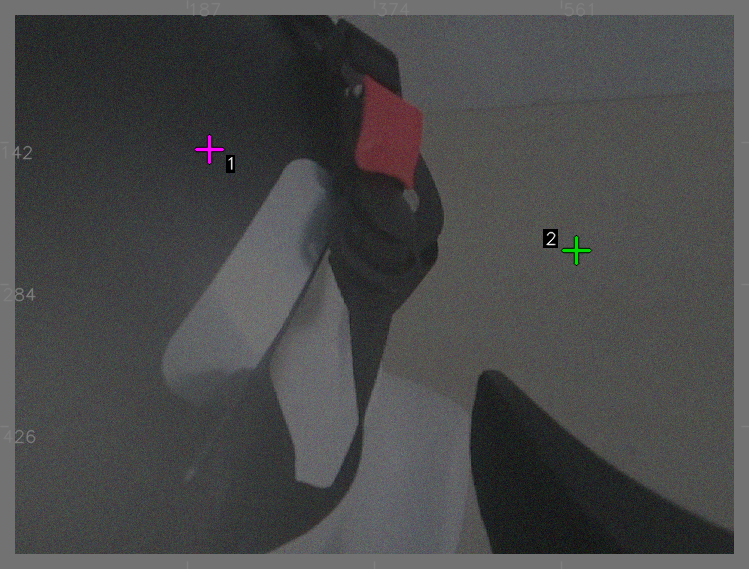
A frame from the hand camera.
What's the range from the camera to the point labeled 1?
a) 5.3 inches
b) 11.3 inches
a
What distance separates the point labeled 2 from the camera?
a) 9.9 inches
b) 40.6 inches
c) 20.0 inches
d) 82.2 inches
c
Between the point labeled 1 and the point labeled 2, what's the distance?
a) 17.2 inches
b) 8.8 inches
a
